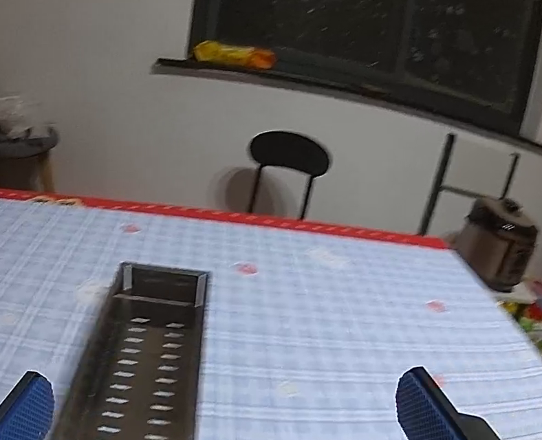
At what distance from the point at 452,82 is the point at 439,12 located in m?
0.29

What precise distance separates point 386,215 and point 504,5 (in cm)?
105.2

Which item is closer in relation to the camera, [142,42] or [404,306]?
[404,306]

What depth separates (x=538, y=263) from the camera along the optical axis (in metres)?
1.74

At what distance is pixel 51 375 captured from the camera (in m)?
0.31

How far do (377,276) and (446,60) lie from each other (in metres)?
1.27

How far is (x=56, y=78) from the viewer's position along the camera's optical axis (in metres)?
1.21

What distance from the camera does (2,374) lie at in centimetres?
29.4

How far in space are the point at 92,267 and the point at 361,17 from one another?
131.5 centimetres

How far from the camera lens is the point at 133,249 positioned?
1.752 feet

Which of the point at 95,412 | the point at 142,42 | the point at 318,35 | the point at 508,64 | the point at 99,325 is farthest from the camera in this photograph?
the point at 508,64

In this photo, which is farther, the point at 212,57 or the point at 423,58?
the point at 423,58

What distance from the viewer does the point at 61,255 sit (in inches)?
19.18

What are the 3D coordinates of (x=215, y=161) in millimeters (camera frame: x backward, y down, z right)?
(-1399, -197, -182)

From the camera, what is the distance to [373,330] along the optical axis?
1.536ft

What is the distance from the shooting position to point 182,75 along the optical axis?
1.28 meters

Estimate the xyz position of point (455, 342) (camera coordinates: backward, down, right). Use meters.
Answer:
(-0.468, 0.144, 0.230)

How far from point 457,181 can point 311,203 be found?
1.940 feet

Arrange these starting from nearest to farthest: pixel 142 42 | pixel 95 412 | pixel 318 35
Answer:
pixel 95 412, pixel 142 42, pixel 318 35

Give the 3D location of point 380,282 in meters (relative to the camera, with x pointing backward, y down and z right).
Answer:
(-0.575, 0.085, 0.153)

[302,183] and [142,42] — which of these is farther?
[302,183]

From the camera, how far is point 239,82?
130.6 cm

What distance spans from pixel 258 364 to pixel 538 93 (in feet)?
5.69
